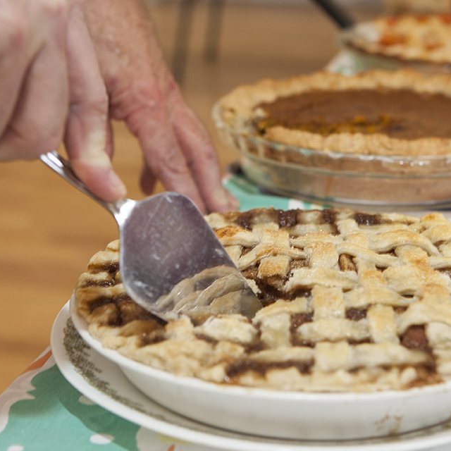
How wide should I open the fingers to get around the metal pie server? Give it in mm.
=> 55 millimetres.
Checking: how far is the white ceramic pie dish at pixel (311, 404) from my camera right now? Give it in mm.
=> 494 millimetres.
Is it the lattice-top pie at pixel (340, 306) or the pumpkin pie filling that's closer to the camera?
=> The lattice-top pie.
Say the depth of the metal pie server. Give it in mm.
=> 577 millimetres.
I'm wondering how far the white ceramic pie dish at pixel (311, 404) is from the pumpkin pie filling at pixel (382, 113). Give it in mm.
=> 478 millimetres.
